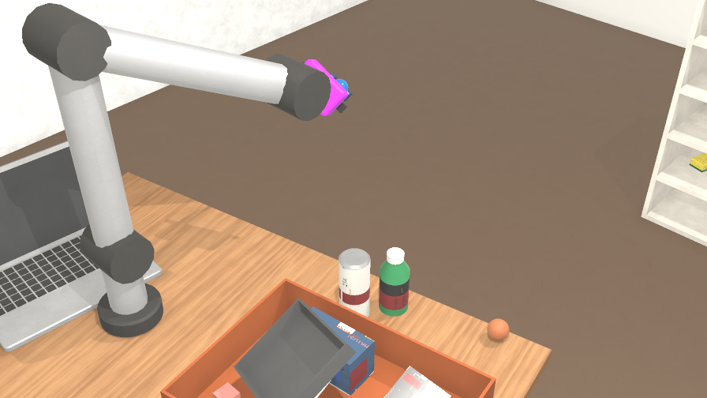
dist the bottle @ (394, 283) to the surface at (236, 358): 29 cm
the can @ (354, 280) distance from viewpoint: 134 cm
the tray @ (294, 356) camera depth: 120 cm
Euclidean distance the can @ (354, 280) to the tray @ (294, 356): 20 cm
